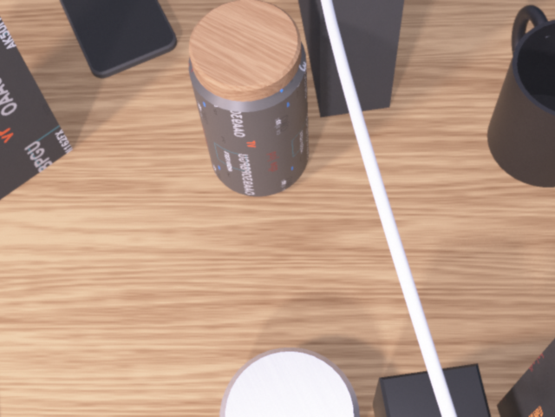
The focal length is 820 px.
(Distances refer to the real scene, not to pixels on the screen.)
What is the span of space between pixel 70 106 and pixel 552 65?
0.363 m

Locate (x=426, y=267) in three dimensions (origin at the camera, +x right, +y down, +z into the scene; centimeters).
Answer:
(10.3, 4.0, 56.5)

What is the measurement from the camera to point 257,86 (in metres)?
0.472

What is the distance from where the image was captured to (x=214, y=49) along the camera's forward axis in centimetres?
48.4

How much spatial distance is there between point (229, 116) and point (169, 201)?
12.4 cm

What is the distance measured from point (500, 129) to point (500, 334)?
141 mm

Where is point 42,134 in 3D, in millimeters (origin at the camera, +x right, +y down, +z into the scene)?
(-169, -53, 582)

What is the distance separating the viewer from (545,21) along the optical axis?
1.820 feet

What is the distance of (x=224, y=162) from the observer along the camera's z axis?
1.826ft

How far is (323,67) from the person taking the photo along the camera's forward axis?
1.846 feet

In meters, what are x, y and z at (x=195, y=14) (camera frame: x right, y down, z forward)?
(-0.068, -0.160, 0.672)

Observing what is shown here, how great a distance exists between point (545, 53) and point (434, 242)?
15.2 centimetres

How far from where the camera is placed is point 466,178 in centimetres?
59.4

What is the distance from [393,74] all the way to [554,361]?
0.838 ft

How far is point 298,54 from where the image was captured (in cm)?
48.2

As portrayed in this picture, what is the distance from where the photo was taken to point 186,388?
21.12 inches

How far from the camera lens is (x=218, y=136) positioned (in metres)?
0.527

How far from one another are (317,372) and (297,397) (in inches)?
0.79
